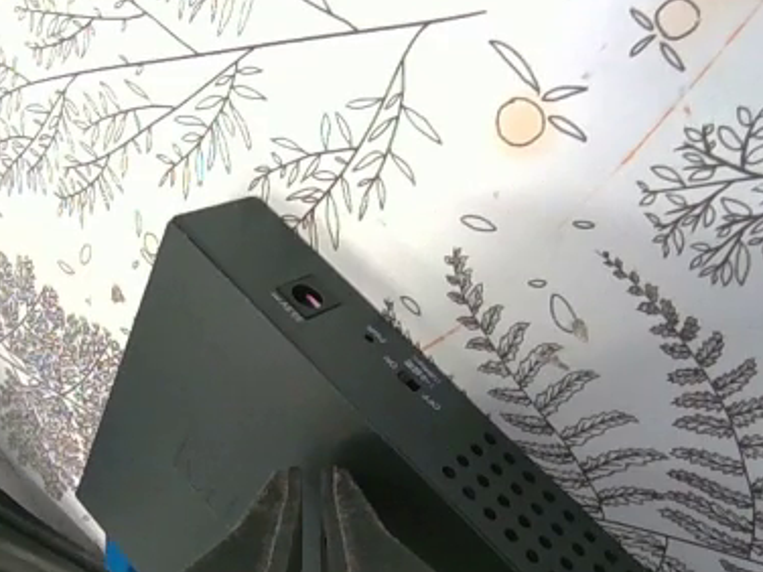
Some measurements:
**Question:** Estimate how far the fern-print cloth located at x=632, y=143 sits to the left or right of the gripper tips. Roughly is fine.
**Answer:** Right by 0.05 meters.

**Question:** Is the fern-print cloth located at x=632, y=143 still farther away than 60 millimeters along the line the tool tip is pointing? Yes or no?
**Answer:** No.

